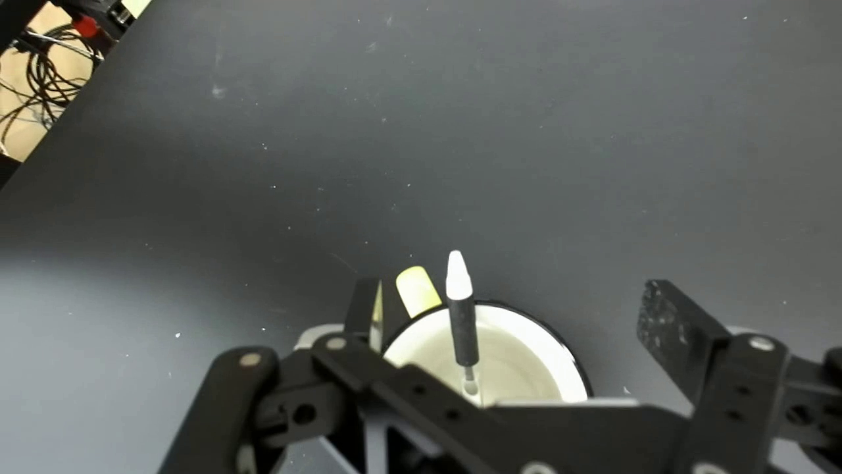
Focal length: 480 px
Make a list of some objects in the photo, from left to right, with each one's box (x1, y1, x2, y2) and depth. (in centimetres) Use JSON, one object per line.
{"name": "white bowl", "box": [384, 303, 589, 406], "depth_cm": 20.9}
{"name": "yellow marker", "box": [395, 266, 442, 318], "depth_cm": 23.1}
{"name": "black and white pen", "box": [446, 250, 479, 396], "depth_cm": 19.2}

